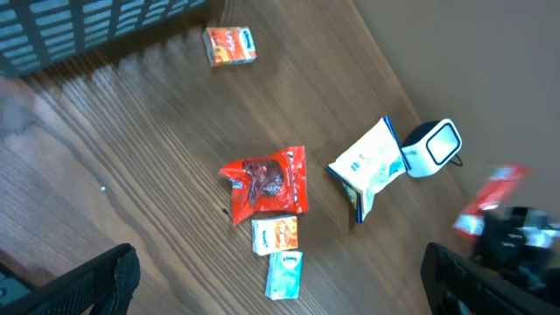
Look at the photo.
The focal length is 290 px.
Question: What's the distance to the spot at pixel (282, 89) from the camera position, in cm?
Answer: 51.1 centimetres, roughly.

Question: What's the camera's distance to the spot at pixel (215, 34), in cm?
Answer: 42.6 centimetres.

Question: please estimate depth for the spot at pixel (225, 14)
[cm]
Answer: Estimated at 46.7 centimetres.

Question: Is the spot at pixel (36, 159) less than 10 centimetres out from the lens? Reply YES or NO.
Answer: NO

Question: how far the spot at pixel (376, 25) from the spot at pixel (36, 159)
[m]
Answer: That's roughly 0.675 metres.

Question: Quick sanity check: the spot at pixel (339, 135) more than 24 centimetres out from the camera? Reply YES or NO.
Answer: YES

